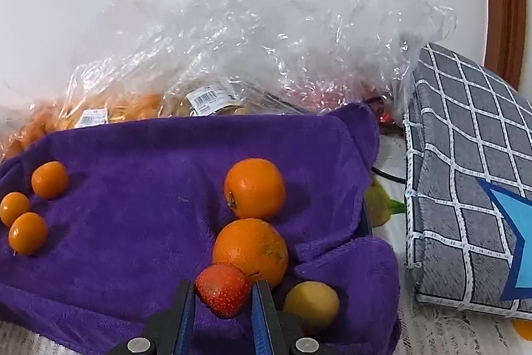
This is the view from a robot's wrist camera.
Say someone nudges the purple towel @ column 135, row 223 straight toward the middle of the picture. Would it slide left or right? Answer: right
Hauling the yellow fruit @ column 314, row 301 over to the small red fruit @ column 223, row 286, which side of the yellow fruit @ column 314, row 301 is the trailing side, left or right? Answer: right
After a horizontal flip of the picture, would the small red fruit @ column 223, row 286 sit further to the right or left than the yellow fruit @ column 314, row 301? Answer: right
